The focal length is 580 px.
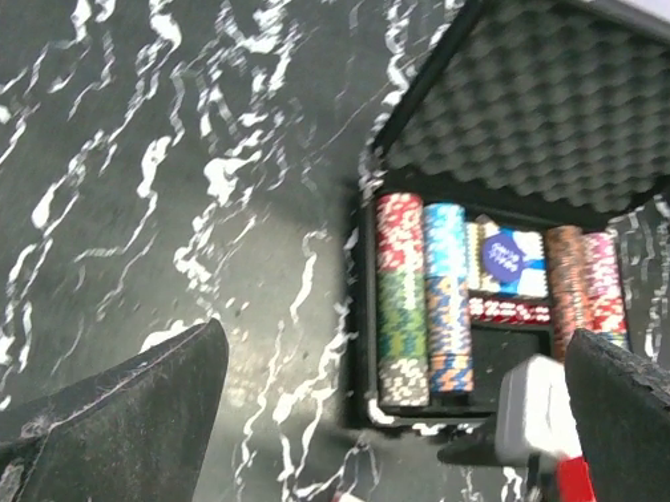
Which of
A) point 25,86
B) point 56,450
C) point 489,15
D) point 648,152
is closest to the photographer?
point 56,450

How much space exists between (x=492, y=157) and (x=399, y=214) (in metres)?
0.102

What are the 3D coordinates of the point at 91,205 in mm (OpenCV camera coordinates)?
(-177, -33, 443)

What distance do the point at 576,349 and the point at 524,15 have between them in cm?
30.8

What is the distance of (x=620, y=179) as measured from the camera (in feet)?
1.776

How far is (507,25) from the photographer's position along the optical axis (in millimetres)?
379

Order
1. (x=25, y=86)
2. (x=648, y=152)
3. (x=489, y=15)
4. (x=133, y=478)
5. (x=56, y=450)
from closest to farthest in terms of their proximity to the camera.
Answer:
(x=56, y=450)
(x=133, y=478)
(x=489, y=15)
(x=25, y=86)
(x=648, y=152)

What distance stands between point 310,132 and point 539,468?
384mm

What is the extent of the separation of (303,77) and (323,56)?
0.035 m

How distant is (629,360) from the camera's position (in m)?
0.106

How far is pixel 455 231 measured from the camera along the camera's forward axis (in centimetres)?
49.9

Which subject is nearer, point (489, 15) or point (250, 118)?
point (489, 15)

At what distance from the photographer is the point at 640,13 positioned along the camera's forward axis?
379 mm

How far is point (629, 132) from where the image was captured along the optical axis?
48.0cm

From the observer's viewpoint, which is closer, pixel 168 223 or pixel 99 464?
pixel 99 464

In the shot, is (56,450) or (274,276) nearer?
(56,450)

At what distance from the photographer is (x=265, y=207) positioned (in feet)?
1.618

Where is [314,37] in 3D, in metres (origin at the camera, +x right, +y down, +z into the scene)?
(-0.018, -0.204, 0.561)

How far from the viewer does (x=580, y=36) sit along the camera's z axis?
15.26 inches

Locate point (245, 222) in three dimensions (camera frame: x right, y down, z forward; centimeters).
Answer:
(-7.2, -2.3, 48.3)

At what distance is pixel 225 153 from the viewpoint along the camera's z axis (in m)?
0.494

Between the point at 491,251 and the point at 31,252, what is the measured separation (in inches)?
14.38

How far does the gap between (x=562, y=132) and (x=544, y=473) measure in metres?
0.345
